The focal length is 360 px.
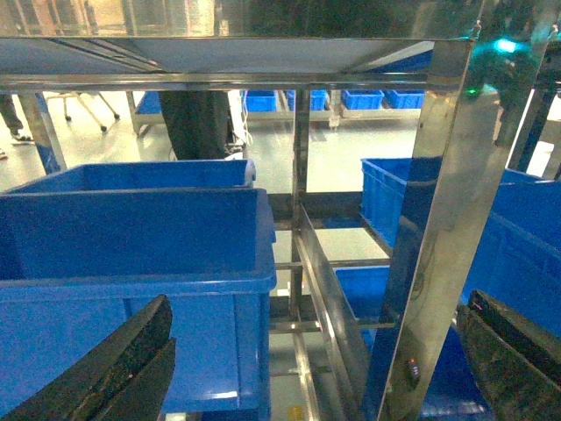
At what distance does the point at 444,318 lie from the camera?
9.96 inches

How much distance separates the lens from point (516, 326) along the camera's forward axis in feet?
0.262

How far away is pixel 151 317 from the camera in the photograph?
87 mm

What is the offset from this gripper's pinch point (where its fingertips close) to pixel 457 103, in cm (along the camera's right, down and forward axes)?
(7.3, -8.0, 7.3)

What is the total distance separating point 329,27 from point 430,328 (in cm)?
21.2

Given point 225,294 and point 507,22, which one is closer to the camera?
point 507,22

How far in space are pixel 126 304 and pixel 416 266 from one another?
253 mm

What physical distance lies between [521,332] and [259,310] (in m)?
0.294

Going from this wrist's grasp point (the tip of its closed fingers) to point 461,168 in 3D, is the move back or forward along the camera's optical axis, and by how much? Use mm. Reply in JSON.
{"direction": "forward", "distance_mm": 90}

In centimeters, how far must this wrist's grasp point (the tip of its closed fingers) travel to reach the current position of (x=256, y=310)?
26.2

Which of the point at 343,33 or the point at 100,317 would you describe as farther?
the point at 100,317

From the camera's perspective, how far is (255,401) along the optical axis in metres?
0.392

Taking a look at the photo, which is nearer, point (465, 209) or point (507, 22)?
point (507, 22)

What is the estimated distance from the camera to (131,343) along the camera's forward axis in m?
0.079

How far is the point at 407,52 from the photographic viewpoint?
240mm

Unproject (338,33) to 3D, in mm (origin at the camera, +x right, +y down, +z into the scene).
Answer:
(21, -79, 150)

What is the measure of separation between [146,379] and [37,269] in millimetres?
693

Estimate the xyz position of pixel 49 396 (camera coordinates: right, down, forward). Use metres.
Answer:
(-0.044, 0.032, 0.065)

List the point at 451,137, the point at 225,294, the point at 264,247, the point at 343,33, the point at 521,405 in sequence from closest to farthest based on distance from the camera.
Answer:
1. the point at 521,405
2. the point at 343,33
3. the point at 451,137
4. the point at 225,294
5. the point at 264,247

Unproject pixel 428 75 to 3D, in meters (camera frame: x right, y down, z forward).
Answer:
(0.075, -0.079, 0.193)

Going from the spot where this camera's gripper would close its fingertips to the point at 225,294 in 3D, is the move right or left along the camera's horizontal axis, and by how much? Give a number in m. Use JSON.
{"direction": "left", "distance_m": 0.066}

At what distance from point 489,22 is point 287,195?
2.858ft

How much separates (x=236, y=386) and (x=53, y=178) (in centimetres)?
70.1

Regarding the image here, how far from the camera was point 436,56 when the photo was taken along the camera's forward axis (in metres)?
0.181

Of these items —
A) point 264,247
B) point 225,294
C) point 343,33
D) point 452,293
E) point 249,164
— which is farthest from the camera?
point 249,164

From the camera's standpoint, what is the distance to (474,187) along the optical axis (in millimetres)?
195

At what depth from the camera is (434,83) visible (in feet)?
0.616
